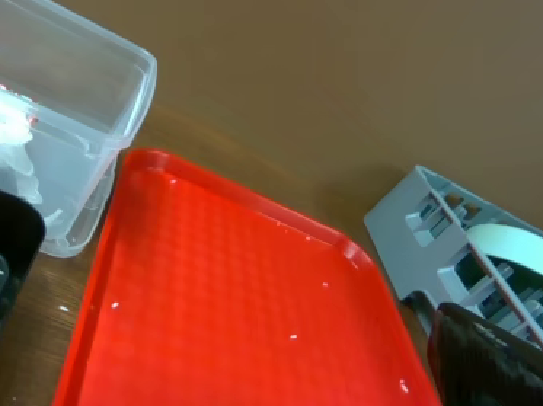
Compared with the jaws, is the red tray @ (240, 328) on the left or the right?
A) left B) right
B
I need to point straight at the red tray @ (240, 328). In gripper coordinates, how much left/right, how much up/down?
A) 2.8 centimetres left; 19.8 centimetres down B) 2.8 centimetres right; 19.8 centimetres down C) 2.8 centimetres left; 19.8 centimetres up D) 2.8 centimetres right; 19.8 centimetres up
B
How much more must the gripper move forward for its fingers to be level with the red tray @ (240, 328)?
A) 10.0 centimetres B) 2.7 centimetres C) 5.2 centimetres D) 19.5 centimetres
D
